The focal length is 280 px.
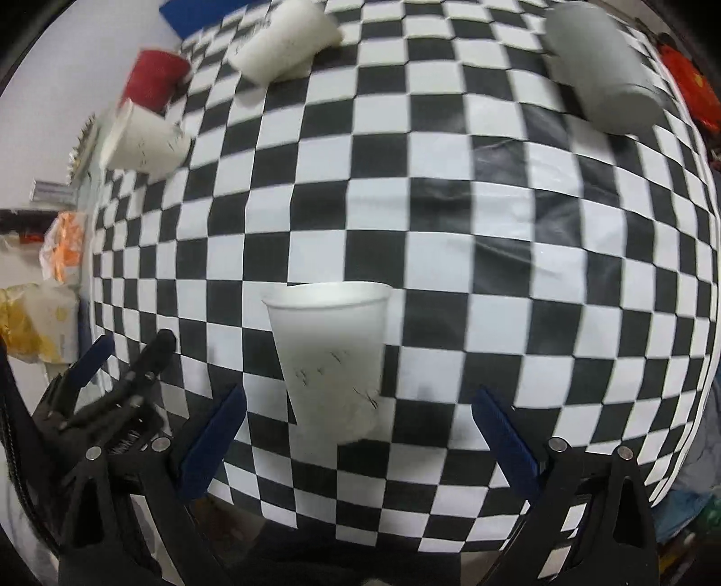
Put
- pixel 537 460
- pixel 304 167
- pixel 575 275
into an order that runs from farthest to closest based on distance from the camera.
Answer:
pixel 304 167, pixel 575 275, pixel 537 460

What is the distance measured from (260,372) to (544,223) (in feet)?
0.861

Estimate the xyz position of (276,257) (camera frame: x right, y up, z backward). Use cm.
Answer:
(-6.9, 3.7, -21.9)

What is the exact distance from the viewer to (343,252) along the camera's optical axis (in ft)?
0.672

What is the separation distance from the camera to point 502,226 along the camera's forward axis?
17.6cm

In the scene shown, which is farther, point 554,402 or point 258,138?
point 258,138

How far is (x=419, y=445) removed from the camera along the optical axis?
0.665ft

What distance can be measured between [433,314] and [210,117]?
0.314 meters

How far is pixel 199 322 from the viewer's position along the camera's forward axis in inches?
9.70

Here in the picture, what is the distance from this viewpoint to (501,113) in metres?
0.165

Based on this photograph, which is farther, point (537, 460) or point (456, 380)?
point (456, 380)

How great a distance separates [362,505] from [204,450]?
21.9cm

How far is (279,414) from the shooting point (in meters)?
0.231

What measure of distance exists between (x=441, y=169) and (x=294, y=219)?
0.396 feet

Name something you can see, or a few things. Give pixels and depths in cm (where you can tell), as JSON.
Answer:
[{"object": "checkered tablecloth", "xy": [450, 225], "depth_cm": 18.6}, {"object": "white cup", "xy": [331, 355]}]

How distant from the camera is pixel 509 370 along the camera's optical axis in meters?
0.182

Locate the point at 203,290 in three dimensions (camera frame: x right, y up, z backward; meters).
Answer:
(-0.154, 0.012, -0.242)

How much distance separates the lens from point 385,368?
0.204 m
